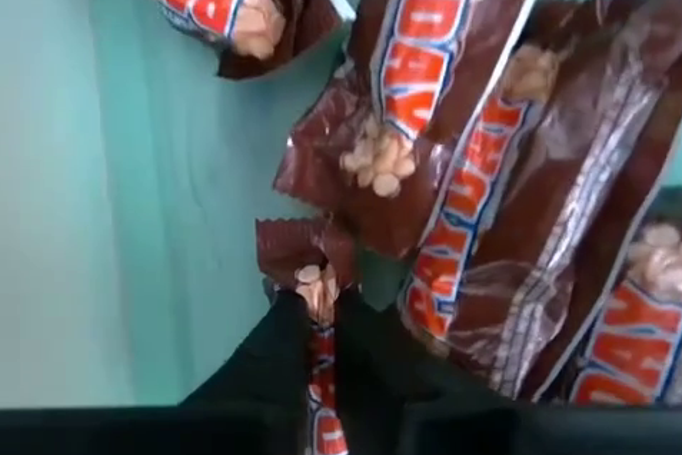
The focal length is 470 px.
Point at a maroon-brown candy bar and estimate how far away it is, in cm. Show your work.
Position in the image: (518, 281)
Edge pixels: (519, 156), (606, 197)
Span in the image = √((606 − 519)² + (197 − 156)²) = 96 px
True span ≈ 1.7 cm
Distance = focal length × true span ÷ span in the image = 470 × 1.7 ÷ 96 = 8.3 cm
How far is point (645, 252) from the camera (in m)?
0.087
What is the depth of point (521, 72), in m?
0.088
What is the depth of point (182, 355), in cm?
13.8
